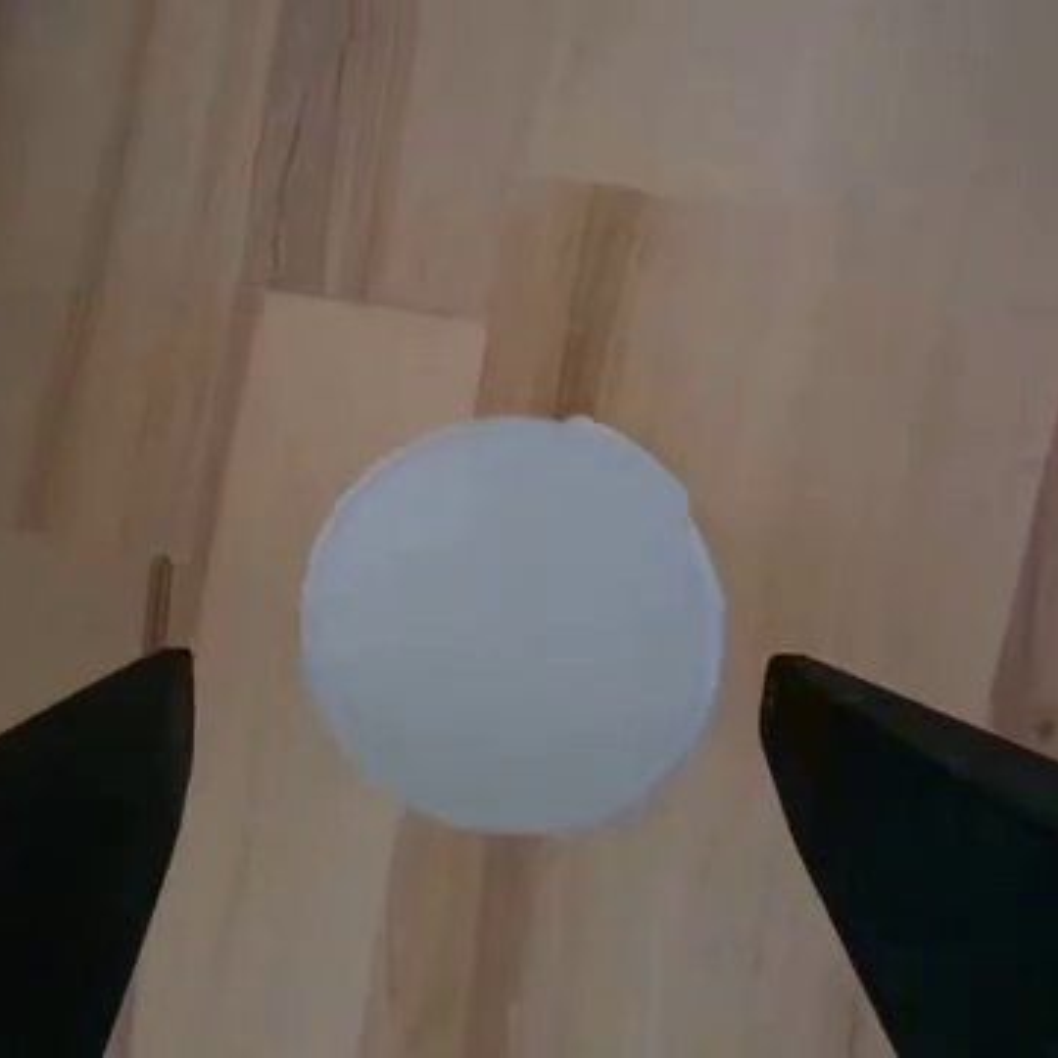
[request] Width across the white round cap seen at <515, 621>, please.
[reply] I'd say 0.044 m.
